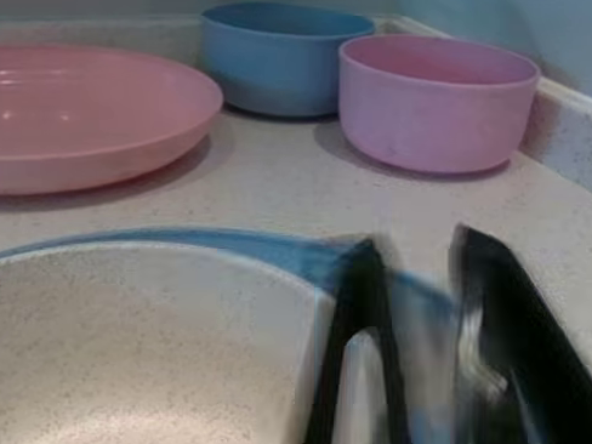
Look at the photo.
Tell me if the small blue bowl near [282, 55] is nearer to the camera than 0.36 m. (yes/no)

No

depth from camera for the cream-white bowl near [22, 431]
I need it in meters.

0.206 m

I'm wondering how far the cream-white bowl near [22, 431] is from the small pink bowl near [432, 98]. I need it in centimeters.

26.1 cm

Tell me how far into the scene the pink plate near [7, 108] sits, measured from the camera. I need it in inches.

19.0 in

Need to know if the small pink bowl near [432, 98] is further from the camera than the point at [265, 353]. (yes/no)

Yes

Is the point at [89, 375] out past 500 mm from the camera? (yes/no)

No

